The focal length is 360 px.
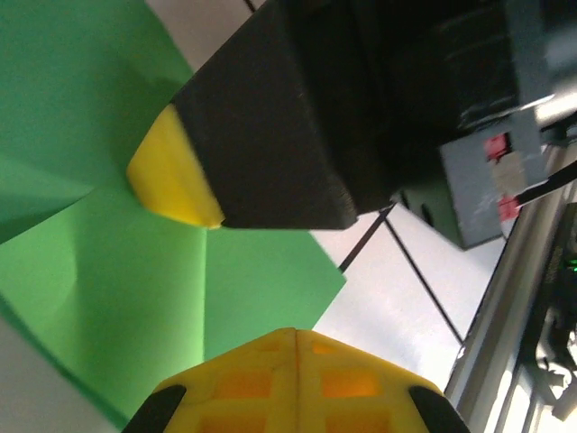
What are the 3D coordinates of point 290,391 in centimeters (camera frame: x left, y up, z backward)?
(-0.1, -3.0, -6.2)

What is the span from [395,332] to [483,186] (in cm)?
13.1

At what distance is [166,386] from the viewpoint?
0.211 ft

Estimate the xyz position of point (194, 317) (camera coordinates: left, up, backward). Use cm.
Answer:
(3.3, -3.5, -12.5)

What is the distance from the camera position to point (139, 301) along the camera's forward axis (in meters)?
0.12

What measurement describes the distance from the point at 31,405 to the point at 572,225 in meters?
0.42

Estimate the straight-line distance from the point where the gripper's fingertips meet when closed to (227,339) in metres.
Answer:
0.05

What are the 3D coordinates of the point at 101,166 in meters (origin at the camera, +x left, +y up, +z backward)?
(0.061, 0.017, -0.116)

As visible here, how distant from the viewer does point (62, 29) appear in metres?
0.12

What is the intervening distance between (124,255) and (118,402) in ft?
0.15

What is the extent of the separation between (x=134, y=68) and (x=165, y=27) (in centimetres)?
2.3

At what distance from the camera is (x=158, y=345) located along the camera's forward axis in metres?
0.12

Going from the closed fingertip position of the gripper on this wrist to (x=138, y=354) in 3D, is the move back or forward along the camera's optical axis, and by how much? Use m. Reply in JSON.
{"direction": "forward", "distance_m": 0.019}

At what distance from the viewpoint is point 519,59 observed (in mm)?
61

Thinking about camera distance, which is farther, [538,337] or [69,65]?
[538,337]

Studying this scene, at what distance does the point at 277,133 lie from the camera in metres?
0.09

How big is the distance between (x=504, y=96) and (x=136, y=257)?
109 mm

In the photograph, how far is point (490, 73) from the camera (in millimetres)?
62

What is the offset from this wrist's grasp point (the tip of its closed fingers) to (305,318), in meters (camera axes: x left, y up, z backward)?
(-0.006, -0.009, -0.059)

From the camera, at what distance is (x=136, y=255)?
118 millimetres

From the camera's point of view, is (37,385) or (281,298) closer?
(37,385)

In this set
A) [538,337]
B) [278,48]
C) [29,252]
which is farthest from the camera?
[538,337]

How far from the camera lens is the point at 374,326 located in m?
0.18

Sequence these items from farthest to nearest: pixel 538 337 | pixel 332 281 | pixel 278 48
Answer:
pixel 538 337, pixel 332 281, pixel 278 48

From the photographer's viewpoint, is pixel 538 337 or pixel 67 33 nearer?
pixel 67 33

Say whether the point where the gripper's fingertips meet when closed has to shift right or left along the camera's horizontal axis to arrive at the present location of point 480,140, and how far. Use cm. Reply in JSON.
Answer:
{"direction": "right", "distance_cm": 3.6}

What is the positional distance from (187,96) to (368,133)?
46mm
